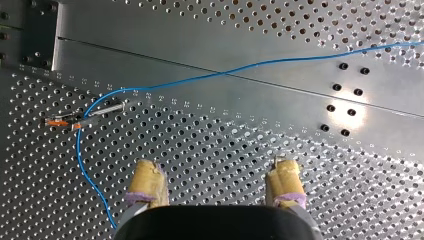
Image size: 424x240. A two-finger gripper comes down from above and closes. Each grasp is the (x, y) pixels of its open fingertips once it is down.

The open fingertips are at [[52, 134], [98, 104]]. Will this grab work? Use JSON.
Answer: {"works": true}

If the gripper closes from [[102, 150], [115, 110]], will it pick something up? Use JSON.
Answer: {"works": false, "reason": "misses"}

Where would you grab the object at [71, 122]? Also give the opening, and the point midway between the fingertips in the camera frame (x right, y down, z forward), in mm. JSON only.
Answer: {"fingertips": [[64, 101], [91, 134]], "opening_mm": 46, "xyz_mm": [-147, -11, 330]}

